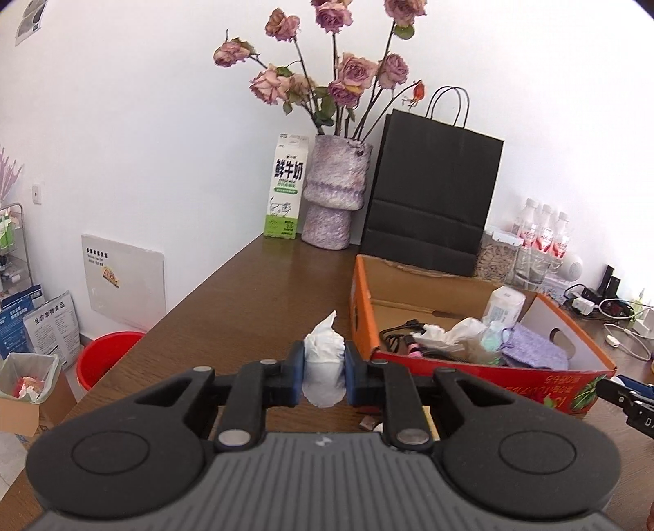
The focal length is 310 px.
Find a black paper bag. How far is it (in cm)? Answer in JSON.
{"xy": [437, 172], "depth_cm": 57.3}
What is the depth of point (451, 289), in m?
0.433
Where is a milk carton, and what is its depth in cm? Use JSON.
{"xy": [291, 153], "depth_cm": 61.1}
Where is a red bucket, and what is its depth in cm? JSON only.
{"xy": [101, 354], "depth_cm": 81.3}
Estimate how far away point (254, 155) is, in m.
0.711
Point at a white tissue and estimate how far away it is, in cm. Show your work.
Location: (323, 384)
Opposite edges: (305, 360), (343, 359)
Size in the image = sqrt((343 - 305)^2 + (360 - 359)^2) = 38 px
Actual size: about 1.6 cm
Distance = focal length * actual size / size in the image = 310 * 1.6 / 38 = 13.1 cm
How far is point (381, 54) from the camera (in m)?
0.581
